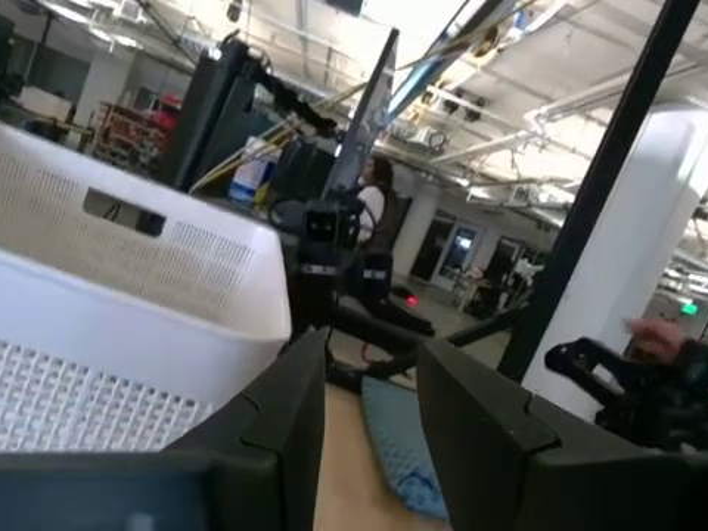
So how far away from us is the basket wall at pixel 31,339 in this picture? 5.3 in, roughly.
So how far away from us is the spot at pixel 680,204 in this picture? 137.5 in, roughly.
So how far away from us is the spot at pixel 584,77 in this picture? 166.9 in, roughly.
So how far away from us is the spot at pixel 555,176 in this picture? 197.8 in, roughly.
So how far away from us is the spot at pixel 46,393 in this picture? 5.5 in, roughly.
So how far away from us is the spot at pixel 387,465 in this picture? 20.8 in, roughly.
